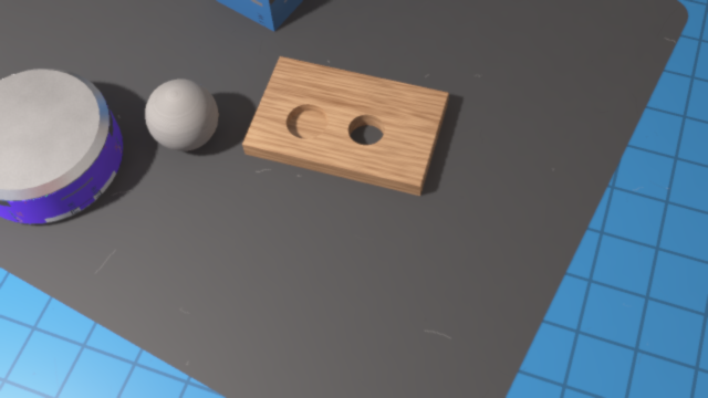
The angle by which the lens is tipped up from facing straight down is 29 deg.
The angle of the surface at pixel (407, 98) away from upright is 90 deg.
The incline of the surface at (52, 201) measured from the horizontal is 90 deg.
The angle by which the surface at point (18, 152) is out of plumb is 90 deg.
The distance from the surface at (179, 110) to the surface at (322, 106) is 8 cm.
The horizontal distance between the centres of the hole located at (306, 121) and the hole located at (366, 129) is 3 cm.
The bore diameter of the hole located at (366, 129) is 2 cm.
